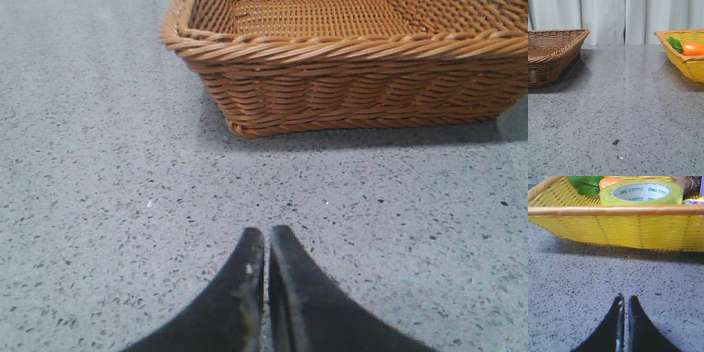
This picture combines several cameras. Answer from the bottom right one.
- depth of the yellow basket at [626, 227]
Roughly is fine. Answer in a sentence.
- That's 20 centimetres.
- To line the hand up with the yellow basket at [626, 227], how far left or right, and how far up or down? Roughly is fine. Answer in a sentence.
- That's 0 centimetres right and 4 centimetres up.
